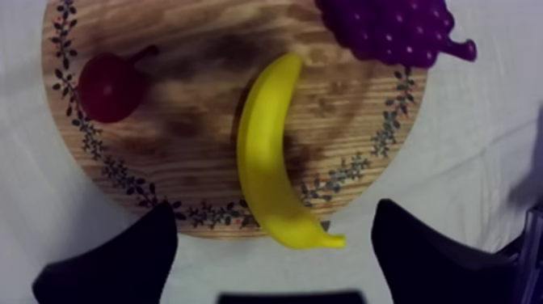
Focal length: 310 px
Estimate how far from the lens the point at <299, 247> is. Roughly is fine. Write numbers in words.
Twenty-four centimetres
What distance is the banana at <271, 154> from the camera at? Roughly is fine. Write numbers in words.
Twenty-two centimetres
Is the small red fruit at <109, 85> located more distant from the camera compared to the point at <190, 59>?
No
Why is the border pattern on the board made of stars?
The border pattern isn't made of stars; it is made of dark leafy vines.
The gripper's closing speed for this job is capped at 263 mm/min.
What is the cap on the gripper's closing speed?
The closing speed is capped at 263 mm/min.
Find the depth of the point at <132, 51>. Roughly is fine. Write numbers in words.
Twenty-two centimetres
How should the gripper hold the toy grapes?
Gently, around the middle of the bunch
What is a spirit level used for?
A spirit level is used to check whether a surface is perfectly horizontal or vertical.
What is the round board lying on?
It is lying on a white or pale cloth-like surface.
